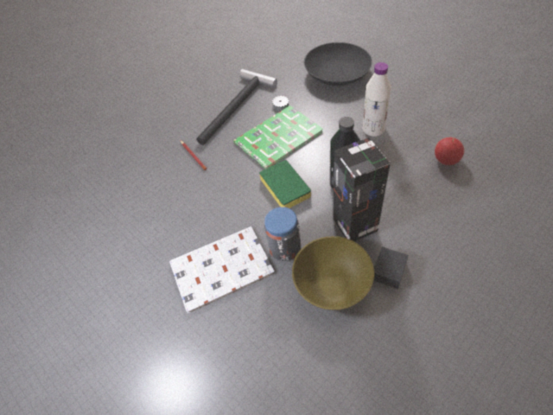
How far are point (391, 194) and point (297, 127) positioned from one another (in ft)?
0.996

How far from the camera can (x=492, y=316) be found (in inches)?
27.39

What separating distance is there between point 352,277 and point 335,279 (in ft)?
0.104

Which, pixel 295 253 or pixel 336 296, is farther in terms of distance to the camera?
pixel 295 253

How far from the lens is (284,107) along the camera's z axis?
108.5 cm

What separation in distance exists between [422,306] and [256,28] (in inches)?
41.58

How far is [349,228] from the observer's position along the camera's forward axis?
2.548 ft

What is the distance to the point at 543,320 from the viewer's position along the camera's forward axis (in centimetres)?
68.1

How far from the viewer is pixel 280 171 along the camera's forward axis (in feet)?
3.023

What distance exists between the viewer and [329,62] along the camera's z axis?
46.90 inches

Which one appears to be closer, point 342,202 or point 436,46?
point 342,202

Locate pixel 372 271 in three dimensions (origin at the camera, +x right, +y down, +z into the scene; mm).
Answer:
(175, 117, 720)

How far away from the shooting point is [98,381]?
0.707m

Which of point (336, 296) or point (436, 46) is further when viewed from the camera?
point (436, 46)

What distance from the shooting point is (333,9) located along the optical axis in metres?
1.390

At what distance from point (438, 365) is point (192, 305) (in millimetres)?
446

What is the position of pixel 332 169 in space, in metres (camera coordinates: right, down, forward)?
(0.120, -0.080, 0.860)
